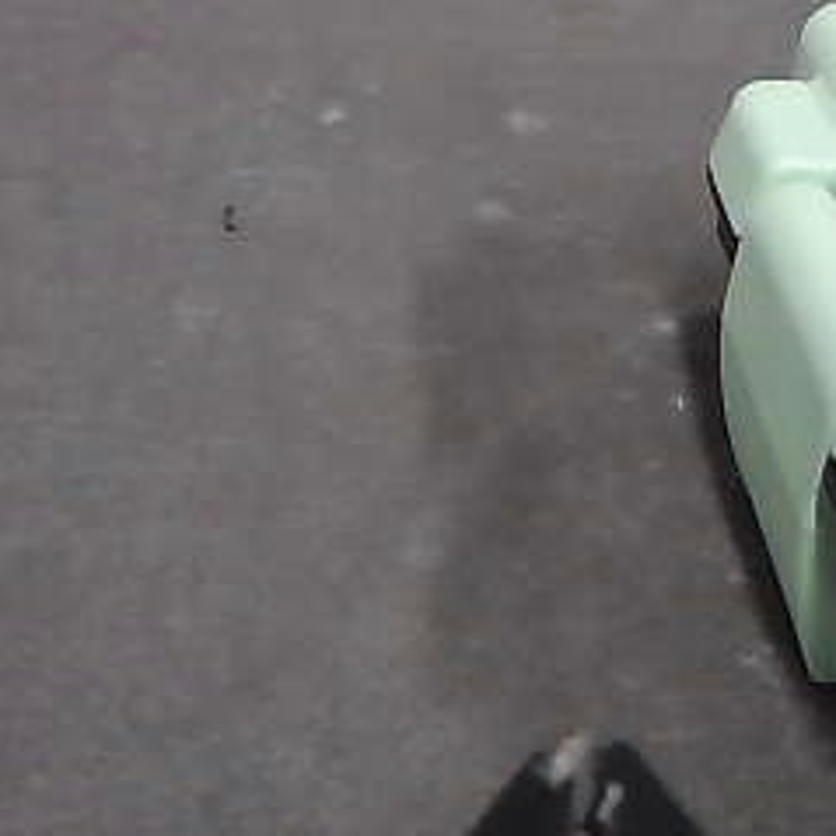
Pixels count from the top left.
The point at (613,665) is 0.000 meters above the table.
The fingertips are 0.115 meters off the table.
